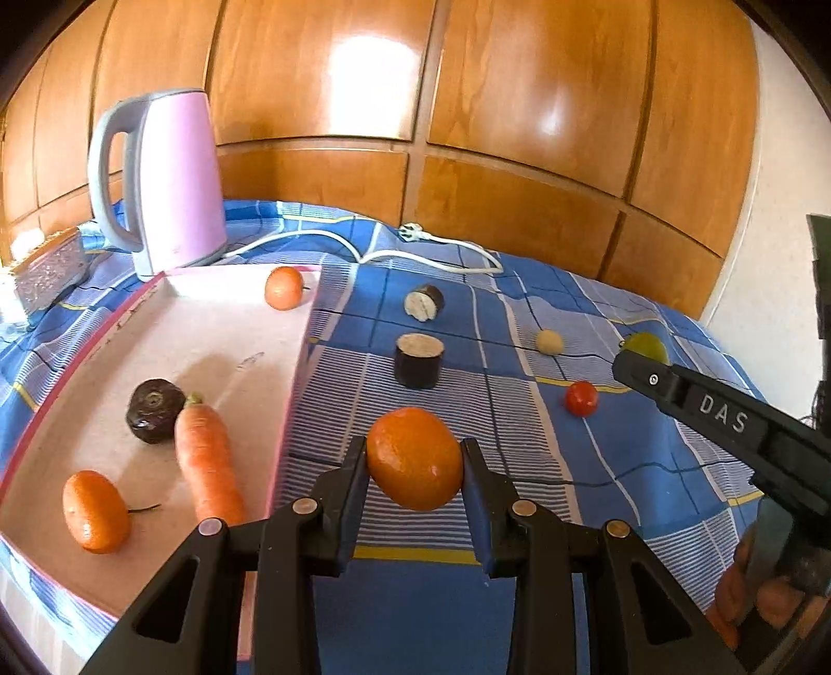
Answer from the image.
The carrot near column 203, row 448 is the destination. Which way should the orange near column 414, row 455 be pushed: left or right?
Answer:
Left
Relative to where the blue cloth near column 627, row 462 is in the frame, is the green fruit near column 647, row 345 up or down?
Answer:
Up
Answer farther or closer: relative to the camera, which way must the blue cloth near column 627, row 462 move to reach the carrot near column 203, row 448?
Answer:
Closer
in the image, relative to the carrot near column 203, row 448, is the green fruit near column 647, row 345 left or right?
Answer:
Right
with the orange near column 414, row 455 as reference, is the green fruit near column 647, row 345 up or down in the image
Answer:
Up
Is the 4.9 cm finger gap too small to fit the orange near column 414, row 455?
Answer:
No
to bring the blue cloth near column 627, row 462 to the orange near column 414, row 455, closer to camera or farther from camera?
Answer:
Closer
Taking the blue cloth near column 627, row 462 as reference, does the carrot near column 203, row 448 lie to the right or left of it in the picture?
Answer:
Left
